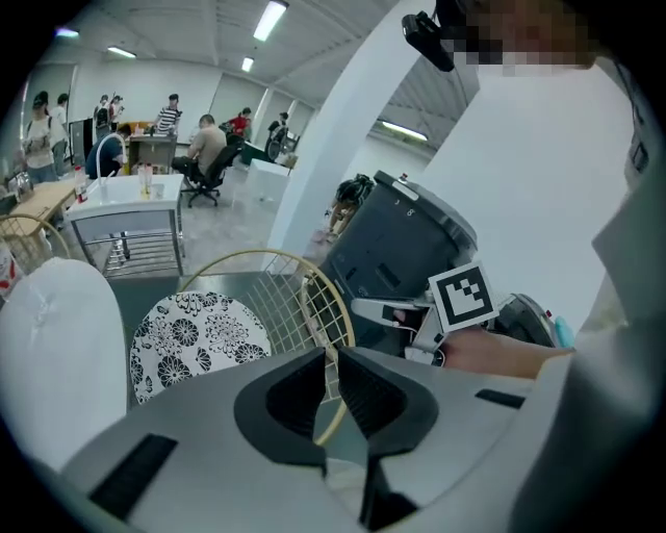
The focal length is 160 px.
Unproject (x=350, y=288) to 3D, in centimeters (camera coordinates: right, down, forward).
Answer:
(9.1, 11.2, 81.7)

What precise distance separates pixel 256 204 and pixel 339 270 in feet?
8.269

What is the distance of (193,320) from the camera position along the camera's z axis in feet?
1.171

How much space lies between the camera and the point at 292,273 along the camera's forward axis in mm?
1365

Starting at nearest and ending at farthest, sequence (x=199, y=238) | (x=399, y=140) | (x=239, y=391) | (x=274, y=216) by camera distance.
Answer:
(x=239, y=391)
(x=199, y=238)
(x=274, y=216)
(x=399, y=140)

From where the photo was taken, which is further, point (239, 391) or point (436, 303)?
point (436, 303)

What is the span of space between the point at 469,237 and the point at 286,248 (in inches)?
41.73

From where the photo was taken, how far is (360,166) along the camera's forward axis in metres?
4.291

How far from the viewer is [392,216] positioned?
2.059 ft

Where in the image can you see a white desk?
(126,203)

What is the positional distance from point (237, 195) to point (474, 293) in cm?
336.4

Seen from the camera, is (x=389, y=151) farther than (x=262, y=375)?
Yes

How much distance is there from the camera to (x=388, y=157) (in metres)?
3.634

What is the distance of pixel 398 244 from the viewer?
2.026ft

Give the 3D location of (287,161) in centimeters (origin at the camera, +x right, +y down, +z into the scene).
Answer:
(-142.3, -334.4, 432.3)

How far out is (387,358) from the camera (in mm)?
81

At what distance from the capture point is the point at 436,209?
46.2 centimetres

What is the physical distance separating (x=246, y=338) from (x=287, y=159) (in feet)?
17.838
